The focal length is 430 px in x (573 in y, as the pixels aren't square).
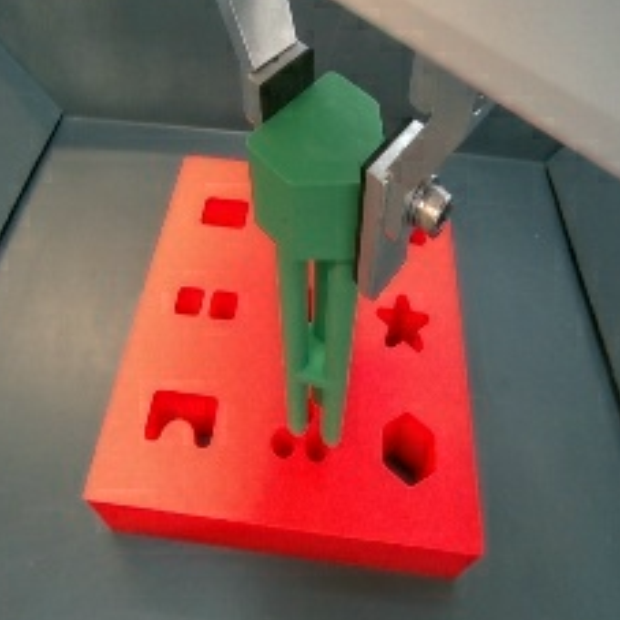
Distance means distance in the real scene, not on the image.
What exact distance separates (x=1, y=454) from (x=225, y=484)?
0.176 meters

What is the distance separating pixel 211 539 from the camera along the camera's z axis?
26.6cm

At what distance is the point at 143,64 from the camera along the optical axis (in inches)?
16.83

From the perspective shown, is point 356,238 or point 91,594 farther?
point 91,594

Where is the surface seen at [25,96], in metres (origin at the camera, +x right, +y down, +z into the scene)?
(-0.295, -0.166, 0.437)

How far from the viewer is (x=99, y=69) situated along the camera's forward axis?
17.11 inches

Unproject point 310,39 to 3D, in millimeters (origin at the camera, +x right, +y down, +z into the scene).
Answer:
(0, -200, 420)

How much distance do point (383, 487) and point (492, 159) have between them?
33.7 centimetres

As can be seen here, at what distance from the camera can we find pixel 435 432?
0.268 meters

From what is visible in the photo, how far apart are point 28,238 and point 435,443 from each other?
374 millimetres

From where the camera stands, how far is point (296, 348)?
193 mm

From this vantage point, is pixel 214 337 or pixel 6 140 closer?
pixel 214 337

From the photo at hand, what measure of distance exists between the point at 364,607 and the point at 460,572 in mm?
62

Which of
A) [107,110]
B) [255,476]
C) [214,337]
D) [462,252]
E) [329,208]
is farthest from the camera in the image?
[107,110]

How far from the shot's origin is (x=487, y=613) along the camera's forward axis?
26.8 cm

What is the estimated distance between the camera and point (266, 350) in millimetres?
289

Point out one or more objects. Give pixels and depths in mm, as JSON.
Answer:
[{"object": "red slab", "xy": [238, 375], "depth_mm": 279}]

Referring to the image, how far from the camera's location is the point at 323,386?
8.07 inches
